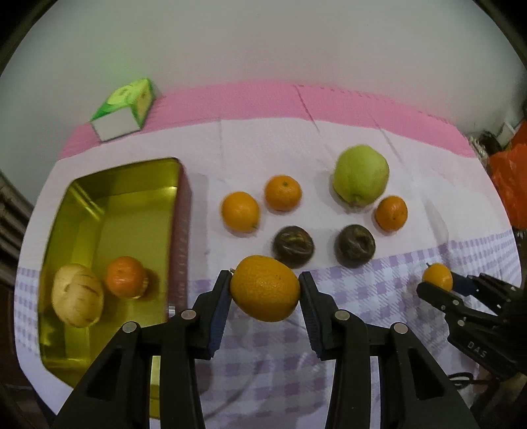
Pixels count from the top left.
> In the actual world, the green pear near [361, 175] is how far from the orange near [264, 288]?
15.6 cm
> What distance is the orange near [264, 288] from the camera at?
9.5 cm
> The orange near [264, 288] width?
3.7 cm
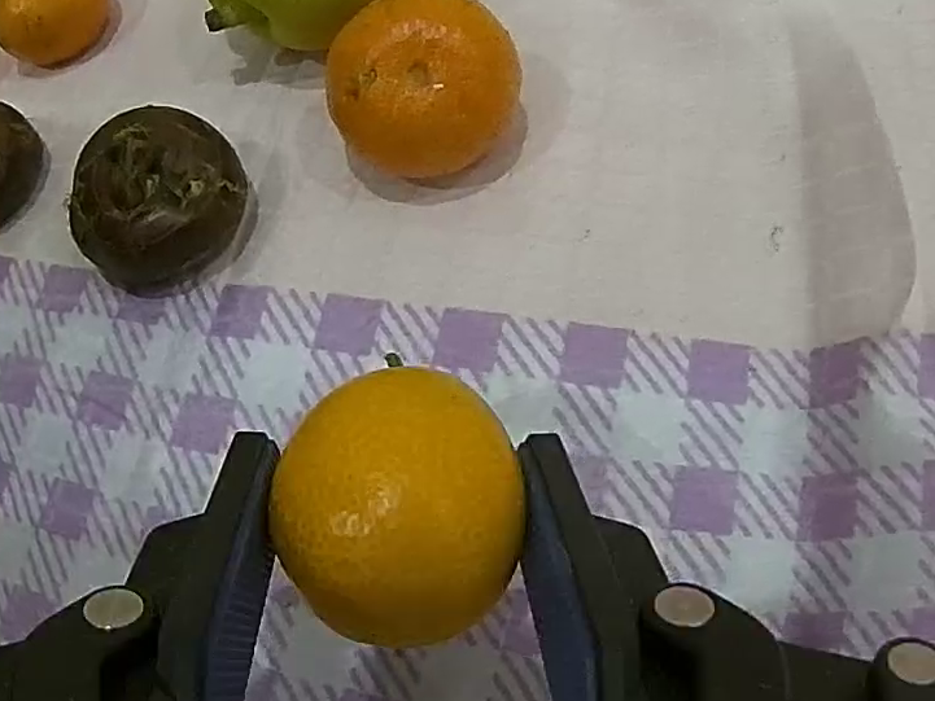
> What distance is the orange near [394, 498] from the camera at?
9.6 cm
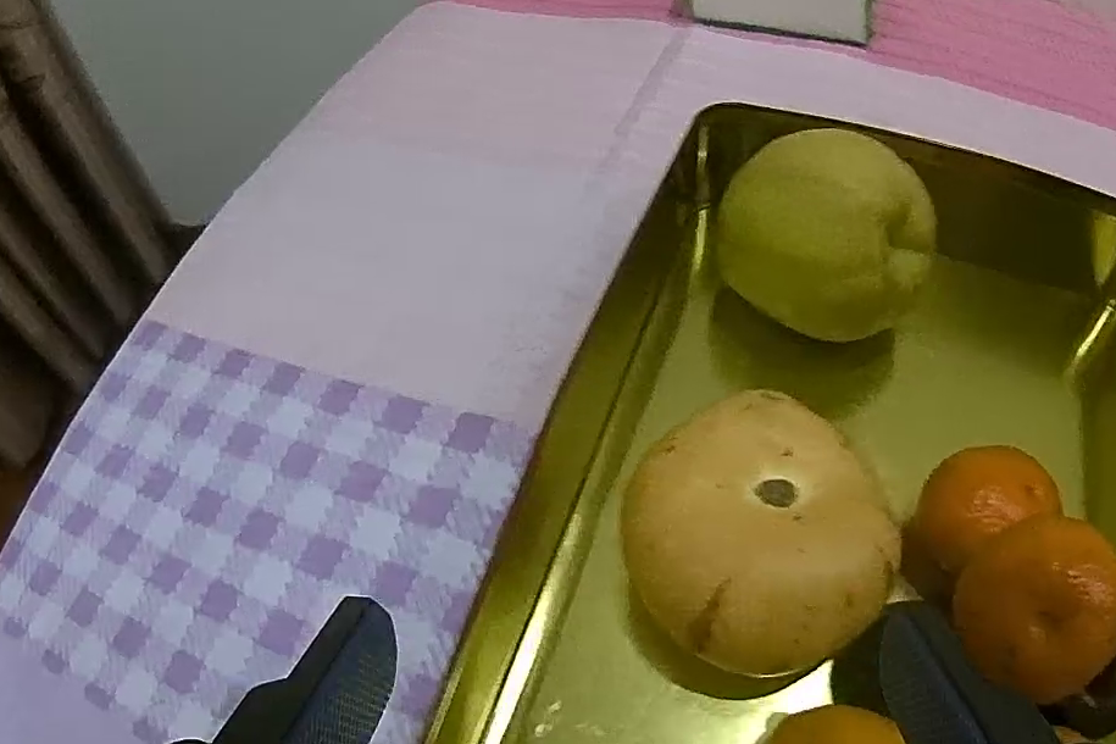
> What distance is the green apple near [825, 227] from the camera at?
19.7 cm
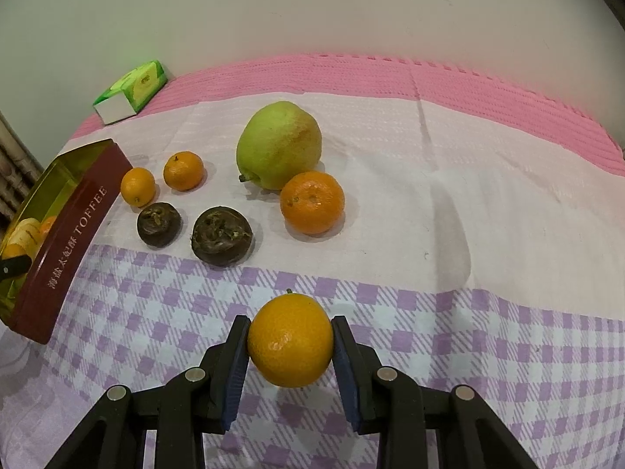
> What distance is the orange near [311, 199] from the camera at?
16.1 cm
